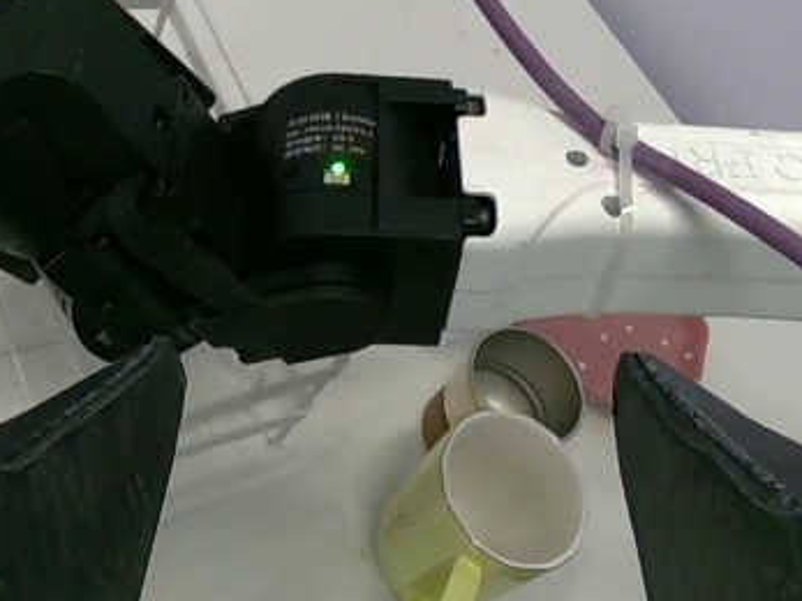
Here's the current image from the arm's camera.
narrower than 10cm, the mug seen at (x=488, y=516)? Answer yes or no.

Yes.

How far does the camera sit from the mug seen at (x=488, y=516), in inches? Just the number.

19.1

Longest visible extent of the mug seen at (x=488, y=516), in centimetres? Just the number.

11.9

